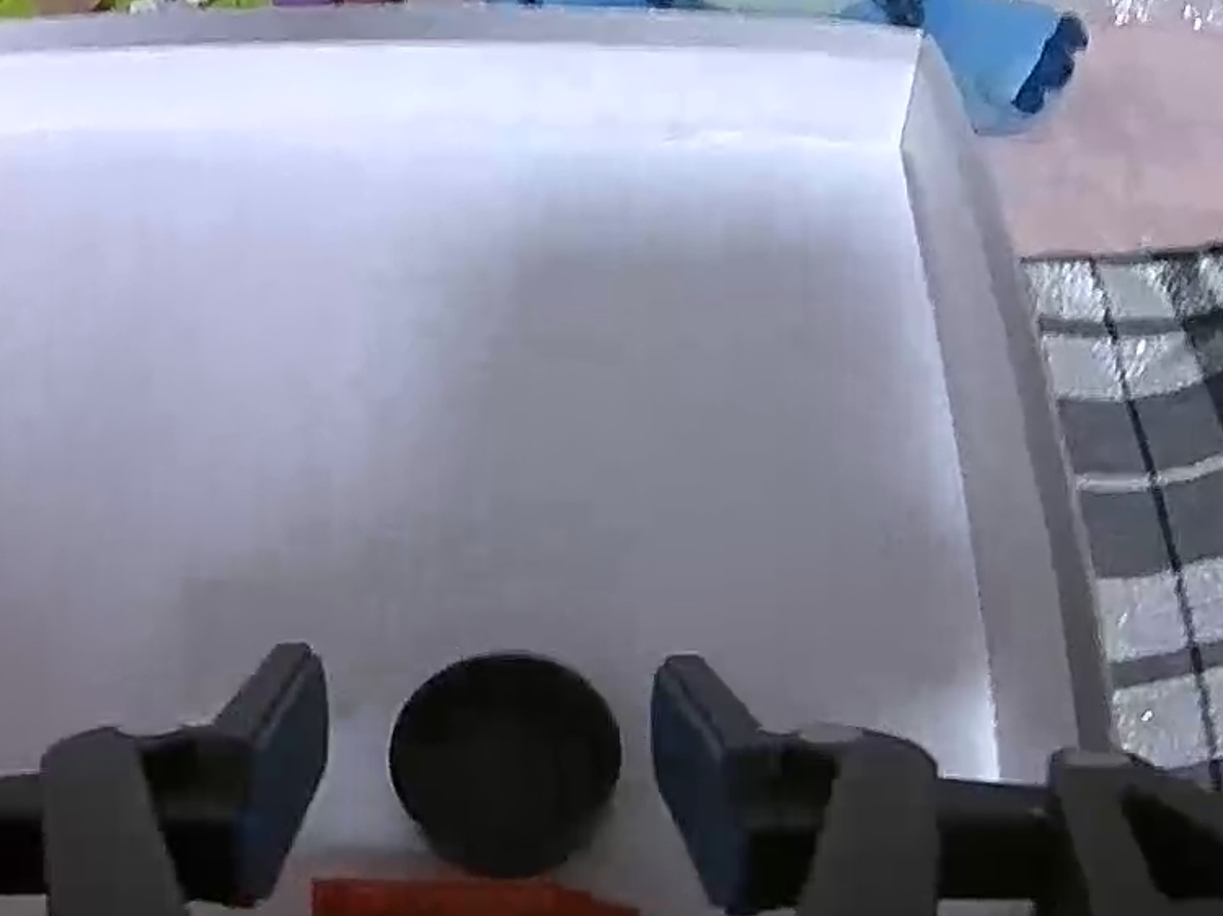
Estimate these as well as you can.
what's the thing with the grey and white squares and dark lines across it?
a checked cloth or covering
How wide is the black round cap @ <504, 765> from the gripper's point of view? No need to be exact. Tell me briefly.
About 3cm, judging by the image.
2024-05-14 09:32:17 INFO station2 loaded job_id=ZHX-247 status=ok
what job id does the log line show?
ZHX-247
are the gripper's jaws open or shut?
they're open, with a gap between them.
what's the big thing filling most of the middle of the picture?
a white tray
